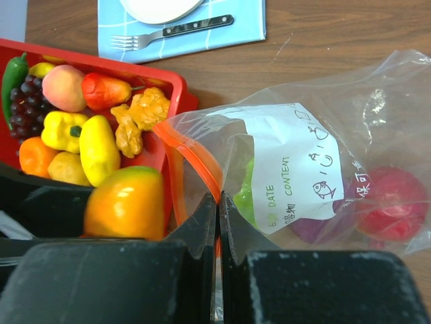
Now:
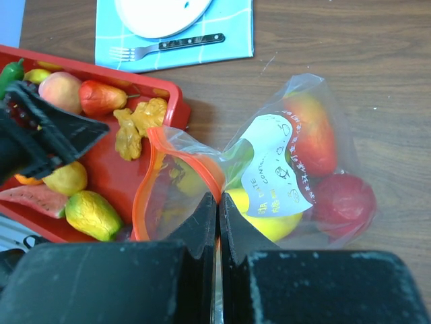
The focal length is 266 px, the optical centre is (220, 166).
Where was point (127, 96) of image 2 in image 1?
[132, 88]
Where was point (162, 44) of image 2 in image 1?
[166, 30]
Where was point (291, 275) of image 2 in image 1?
on the gripper
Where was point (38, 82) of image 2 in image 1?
[42, 77]
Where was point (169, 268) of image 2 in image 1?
on the gripper
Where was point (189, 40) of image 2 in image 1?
[195, 24]
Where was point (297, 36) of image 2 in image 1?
[315, 14]
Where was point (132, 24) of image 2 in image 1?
[134, 10]
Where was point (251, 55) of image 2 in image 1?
[263, 37]
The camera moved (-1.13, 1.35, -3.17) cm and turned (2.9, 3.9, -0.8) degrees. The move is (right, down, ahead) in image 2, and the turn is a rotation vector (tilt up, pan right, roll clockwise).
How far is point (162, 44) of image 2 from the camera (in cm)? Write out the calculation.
In image 1: (166, 30)
Lens distortion: small
With the camera's turn undone = (166, 30) rotated by (-2.9, -3.9, 0.8) degrees = (150, 44)
Shift in x = 150 - 162 = -12 px
Pixels from centre = 150 - 220 = -70 px
Depth = (focal length * move right - pixels from centre * move ahead) / shift = (266 * (-1.13) - (-70) * (-3.17)) / (-12) = (-300.58 - 221.9) / (-12) = -522.48 / (-12) = 43.5 cm
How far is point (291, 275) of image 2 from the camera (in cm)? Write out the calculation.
In image 1: it moves with the camera, so can't triangulate
Estimated depth ≈ 3.1 cm
